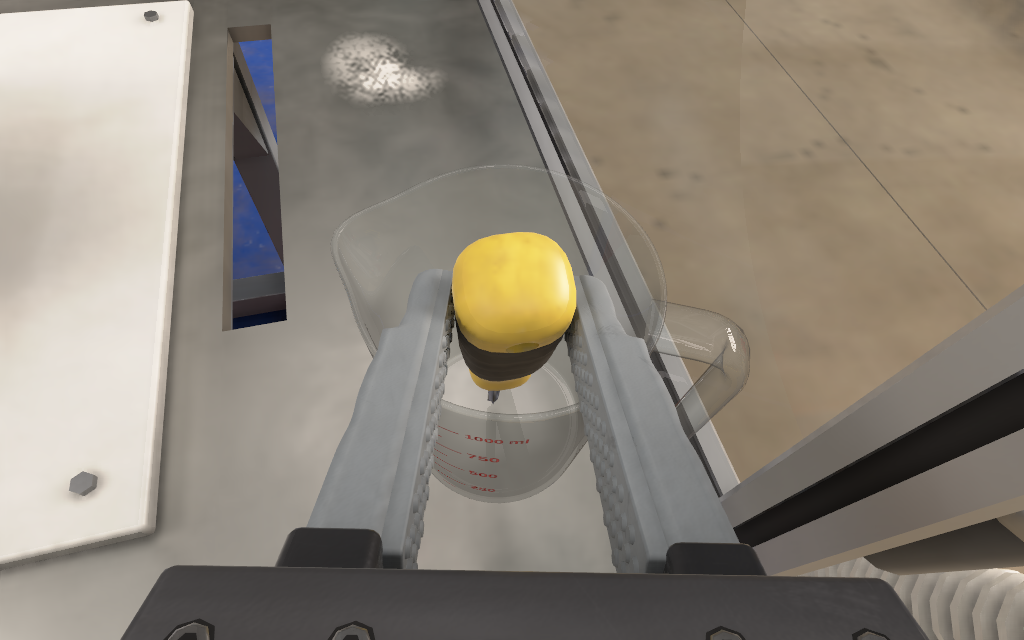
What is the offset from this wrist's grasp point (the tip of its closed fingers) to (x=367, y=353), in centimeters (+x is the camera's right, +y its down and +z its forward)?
(-9.1, 2.8, 18.3)

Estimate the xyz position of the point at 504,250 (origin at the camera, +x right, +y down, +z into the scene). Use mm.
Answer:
(-2, -17, 137)

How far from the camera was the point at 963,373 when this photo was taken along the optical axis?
0.455ft

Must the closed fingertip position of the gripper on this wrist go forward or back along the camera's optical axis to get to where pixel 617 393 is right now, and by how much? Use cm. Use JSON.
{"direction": "back", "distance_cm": 5.7}

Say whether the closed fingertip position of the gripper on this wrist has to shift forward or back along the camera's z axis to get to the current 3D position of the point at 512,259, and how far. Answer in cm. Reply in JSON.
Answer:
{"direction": "back", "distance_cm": 3.2}

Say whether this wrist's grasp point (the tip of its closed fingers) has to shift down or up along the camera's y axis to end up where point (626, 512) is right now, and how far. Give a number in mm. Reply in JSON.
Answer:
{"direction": "down", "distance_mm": 38}

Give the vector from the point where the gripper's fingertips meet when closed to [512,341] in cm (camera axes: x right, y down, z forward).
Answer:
(0.1, 1.2, -3.1)

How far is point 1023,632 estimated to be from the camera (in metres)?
0.25

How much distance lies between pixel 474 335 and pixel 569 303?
0.03 metres

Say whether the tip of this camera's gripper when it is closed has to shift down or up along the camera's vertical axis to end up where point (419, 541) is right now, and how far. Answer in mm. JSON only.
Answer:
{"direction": "down", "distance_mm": 43}

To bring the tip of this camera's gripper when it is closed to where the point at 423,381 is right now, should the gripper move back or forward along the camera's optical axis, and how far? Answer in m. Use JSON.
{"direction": "back", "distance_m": 0.057}

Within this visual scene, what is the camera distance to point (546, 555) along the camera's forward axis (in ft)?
0.96

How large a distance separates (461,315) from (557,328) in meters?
0.02

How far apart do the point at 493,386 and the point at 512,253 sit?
9.0cm

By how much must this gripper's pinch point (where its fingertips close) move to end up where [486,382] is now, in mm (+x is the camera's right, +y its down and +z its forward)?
(-9, 31, 44)

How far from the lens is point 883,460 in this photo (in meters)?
0.17

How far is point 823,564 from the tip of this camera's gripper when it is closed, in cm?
15.9

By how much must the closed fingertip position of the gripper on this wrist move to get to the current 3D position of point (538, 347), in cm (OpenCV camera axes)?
(0.8, 1.4, -2.2)

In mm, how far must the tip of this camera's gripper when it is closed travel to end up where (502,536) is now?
178

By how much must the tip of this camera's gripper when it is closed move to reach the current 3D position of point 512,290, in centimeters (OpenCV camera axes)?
(0.1, 0.0, -3.4)
